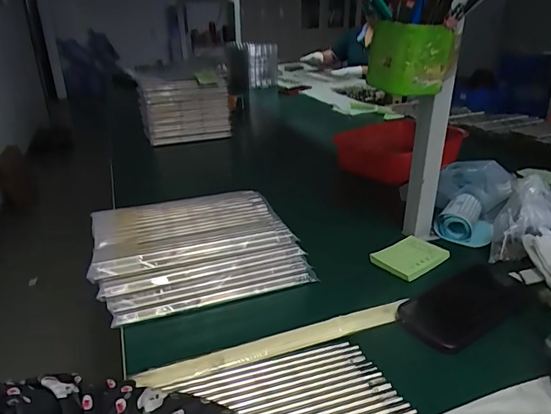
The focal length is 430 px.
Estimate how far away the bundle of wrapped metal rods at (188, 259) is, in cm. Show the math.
Endpoints: (87, 278), (291, 231)
True size ~ 28.9 cm
Size in the image = sqrt((291 - 87)**2 + (278 - 231)**2) = 209 px
Distance from the camera = focal length * true size / size in the image = 430 * 28.9 / 209 = 59.5 cm
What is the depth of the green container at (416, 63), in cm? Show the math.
Endpoints: (368, 58), (453, 58)
True size ~ 10.6 cm
Size in the image = 453 - 368 = 85 px
Distance from the camera = focal length * true size / size in the image = 430 * 10.6 / 85 = 53.6 cm
